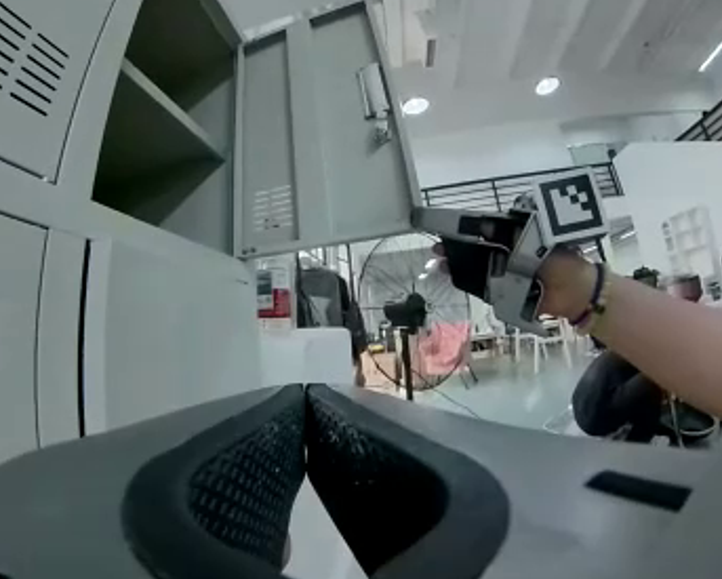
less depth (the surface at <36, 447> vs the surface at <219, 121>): surface at <36, 447>
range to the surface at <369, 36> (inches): 17.0
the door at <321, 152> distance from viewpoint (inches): 16.2
